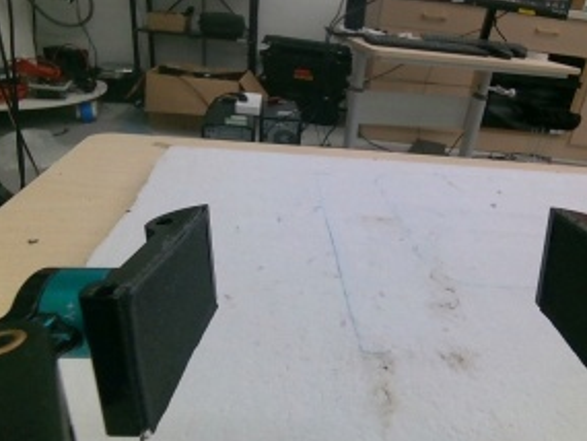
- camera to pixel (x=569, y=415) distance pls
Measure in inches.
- Somewhere near 7.0 in.
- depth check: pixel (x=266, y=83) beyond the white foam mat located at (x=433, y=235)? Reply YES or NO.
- YES
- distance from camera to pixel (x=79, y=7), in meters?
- Close to 2.893 m.
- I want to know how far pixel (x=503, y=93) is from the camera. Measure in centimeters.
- 253.7 cm or so.
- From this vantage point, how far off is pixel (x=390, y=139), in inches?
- That's 108.6 in.
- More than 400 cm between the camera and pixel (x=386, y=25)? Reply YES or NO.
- NO
